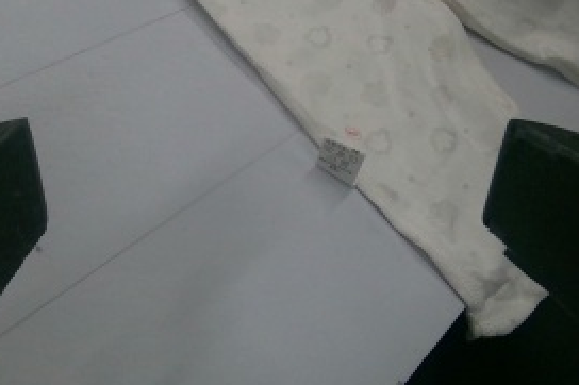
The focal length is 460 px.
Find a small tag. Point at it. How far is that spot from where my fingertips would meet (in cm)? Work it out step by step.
Where the fingertips would meet: pixel (252, 158), depth ≈ 10.8 cm
Small tag: pixel (339, 158), depth ≈ 20.4 cm
Forward = object depth − fingertip depth = 20.4 − 10.8 = 9.6 cm
Right of the fingertips ≈ 4.3 cm
Down from the fingertips ≈ -0.4 cm
Total distance = √(forward² + right² + down²) = √(9.6² + 4.3² + (-0.4)²) = 10.5 cm
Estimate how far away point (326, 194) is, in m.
0.210
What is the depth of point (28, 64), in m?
0.208
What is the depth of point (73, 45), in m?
0.219
